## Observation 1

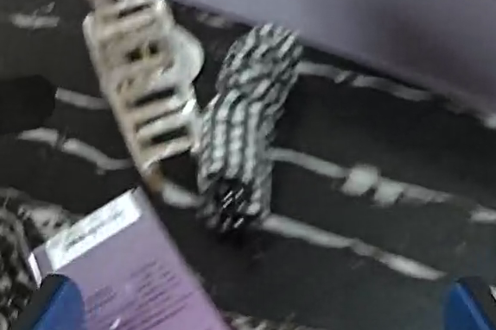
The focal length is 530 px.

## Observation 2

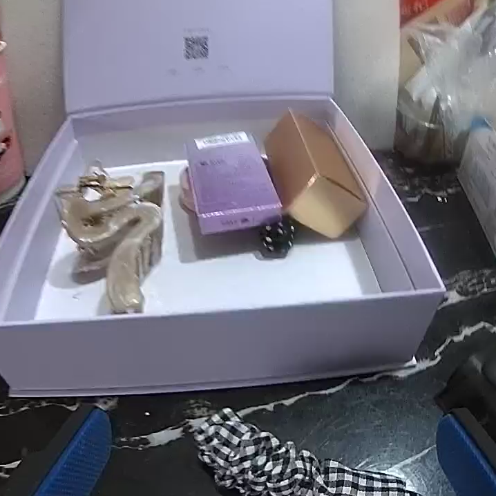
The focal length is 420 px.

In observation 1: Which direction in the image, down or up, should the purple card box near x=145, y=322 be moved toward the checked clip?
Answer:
Up.
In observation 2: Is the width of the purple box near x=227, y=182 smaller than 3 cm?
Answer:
Nope.
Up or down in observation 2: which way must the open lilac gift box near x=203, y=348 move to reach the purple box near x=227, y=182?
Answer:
Up.
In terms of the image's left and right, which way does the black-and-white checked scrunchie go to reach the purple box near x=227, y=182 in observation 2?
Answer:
Left.
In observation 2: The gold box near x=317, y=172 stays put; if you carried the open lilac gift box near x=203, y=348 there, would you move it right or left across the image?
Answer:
Right.
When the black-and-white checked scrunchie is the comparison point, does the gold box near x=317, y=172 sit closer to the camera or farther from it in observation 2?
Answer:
Farther.
